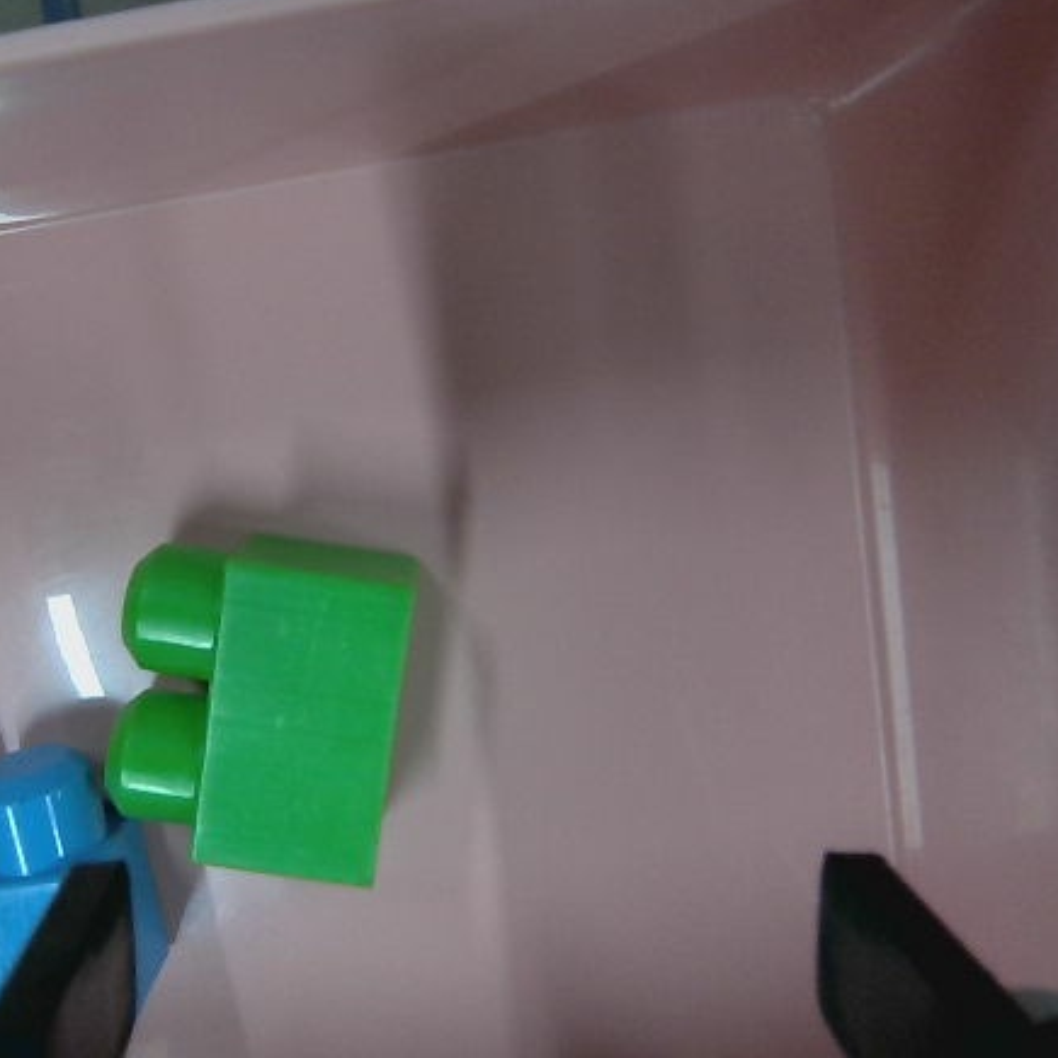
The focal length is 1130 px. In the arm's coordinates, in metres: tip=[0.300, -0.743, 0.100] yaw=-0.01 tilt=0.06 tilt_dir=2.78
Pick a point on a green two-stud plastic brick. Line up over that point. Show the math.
Green two-stud plastic brick: pixel (270, 760)
Where the gripper would land: (464, 704)
Offset right in the image ≈ -0.038 m
Offset up in the image ≈ -0.001 m
Image right, in the arm's axes = (cos(yaw), sin(yaw)) = (cos(-0.01), sin(-0.01)) = (1.000, -0.010)
Image up, in the arm's axes = (-sin(yaw), cos(yaw)) = (0.010, 1.000)
Move = offset right × image right + offset up × image up = -0.038 × (1.000, -0.010) + (-0.001) × (0.010, 1.000) = (-0.038, -0.001) m
Target = tip + move = (0.300, -0.743) + (-0.038, -0.001) = (0.262, -0.744) m
Distance to move = √((-0.038)² + (-0.001)²) = 0.038 m
Already lined up (within 0.02 m)? 0.038 ≥ 0.02, so no
